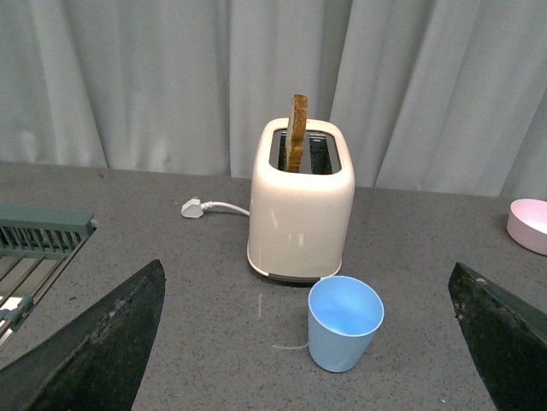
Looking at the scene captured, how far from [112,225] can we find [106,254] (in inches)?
2.98

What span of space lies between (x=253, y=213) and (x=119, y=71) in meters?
0.428

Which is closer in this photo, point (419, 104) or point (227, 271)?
point (227, 271)

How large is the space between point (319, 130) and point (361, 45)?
0.183m

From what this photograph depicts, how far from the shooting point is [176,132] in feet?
2.301

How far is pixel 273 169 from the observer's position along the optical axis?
0.408 m

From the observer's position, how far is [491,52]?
57.2cm

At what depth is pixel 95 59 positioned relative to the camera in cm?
63.2

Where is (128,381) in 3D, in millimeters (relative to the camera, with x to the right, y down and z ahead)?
(-35, 41, 81)

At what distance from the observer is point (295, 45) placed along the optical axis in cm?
59.0

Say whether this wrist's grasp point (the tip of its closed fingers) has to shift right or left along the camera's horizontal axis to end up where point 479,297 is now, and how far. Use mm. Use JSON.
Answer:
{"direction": "right", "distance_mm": 42}

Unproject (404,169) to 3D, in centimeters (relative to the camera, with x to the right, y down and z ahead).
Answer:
(26.8, -8.2, 69.3)

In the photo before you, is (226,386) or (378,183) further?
(378,183)

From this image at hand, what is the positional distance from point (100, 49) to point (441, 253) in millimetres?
702

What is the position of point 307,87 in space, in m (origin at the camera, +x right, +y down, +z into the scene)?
(0.063, -0.226, 0.627)

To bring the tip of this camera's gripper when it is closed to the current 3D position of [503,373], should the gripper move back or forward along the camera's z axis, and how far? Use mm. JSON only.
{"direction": "back", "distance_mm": 23}

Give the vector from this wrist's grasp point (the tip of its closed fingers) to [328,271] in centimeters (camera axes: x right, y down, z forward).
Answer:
(6.6, 6.5, 36.8)

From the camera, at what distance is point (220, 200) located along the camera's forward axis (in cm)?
65.4

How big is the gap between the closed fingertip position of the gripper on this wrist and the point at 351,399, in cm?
32.0

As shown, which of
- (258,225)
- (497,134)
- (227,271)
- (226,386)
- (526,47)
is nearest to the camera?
(226,386)

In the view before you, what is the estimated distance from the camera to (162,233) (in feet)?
1.854

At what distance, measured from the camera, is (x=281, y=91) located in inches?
24.95

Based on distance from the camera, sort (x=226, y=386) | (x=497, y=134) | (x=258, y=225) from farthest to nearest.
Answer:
(x=497, y=134)
(x=258, y=225)
(x=226, y=386)

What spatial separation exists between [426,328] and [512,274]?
8.04 inches

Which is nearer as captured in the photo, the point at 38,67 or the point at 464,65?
the point at 464,65

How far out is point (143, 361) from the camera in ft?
0.288

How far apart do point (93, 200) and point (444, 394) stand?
0.629 metres
